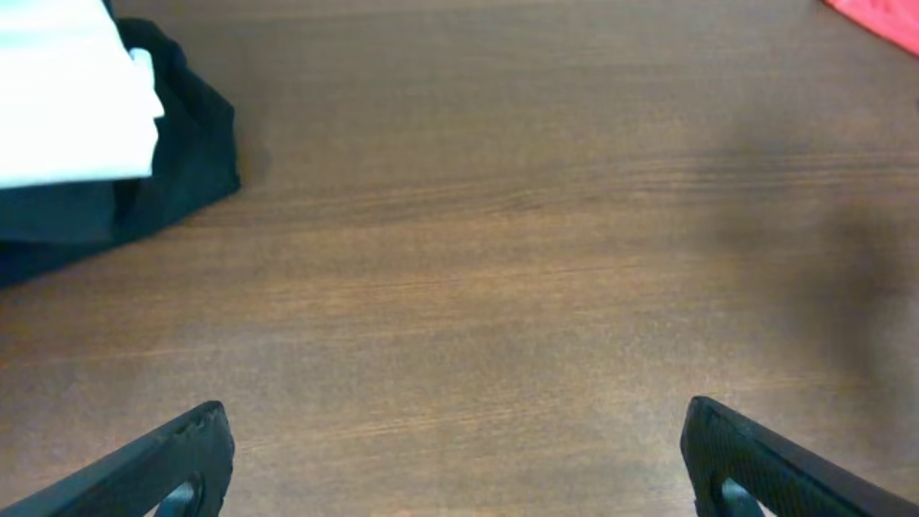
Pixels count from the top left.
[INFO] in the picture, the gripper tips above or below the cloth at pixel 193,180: Below.
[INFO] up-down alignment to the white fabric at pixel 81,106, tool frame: 1.0 inches up.
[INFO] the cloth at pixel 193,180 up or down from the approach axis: Down.
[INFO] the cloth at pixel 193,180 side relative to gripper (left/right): Left.
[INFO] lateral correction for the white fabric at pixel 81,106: 10.7 inches left.
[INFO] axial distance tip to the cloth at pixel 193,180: 11.6 inches.
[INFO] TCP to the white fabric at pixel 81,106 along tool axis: 10.7 inches.
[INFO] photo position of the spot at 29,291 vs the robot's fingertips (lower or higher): Higher.
